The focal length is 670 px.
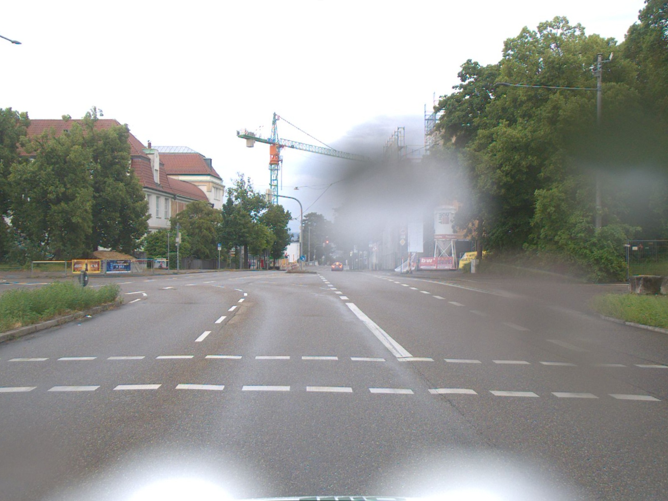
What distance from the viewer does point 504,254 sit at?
46436mm

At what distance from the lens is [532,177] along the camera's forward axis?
42.4 m

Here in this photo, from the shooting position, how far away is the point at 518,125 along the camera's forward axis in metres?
39.8

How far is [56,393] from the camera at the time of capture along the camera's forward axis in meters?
7.03

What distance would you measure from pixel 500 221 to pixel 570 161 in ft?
17.5

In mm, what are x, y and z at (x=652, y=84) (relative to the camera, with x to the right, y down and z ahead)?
(9263, -4610, 19839)

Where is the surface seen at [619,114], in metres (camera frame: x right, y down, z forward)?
(15.61, -7.09, 37.24)

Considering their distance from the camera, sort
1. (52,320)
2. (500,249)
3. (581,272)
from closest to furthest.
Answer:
(52,320), (581,272), (500,249)

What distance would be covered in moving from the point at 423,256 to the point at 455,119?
29.0 meters

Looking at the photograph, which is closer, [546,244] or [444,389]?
[444,389]

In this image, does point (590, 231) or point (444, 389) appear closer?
point (444, 389)

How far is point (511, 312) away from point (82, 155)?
138ft

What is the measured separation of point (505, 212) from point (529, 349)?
32.2m

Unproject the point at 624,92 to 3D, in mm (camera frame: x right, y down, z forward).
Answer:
(16113, -8348, 37796)

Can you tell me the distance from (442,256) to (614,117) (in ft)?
115

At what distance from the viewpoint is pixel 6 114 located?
5518cm

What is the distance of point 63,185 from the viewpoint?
4888cm

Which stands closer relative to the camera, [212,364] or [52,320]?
[212,364]

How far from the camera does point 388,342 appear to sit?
11.6m

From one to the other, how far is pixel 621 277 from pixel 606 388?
93.2ft

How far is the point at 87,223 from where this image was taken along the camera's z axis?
170 feet

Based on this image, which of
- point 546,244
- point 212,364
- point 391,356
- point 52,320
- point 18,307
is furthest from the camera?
point 546,244

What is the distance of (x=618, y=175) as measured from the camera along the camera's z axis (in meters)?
39.5
